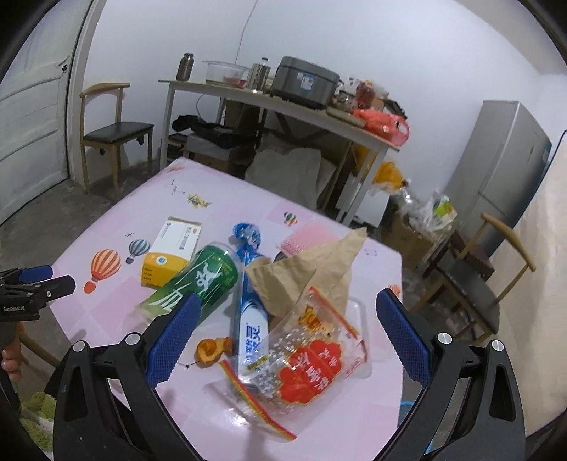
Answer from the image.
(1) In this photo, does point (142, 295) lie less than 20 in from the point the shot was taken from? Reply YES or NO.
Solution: YES
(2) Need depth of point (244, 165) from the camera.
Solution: ~1193 mm
